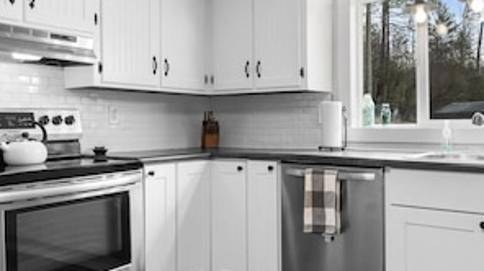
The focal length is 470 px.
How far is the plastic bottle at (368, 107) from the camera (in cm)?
342.2
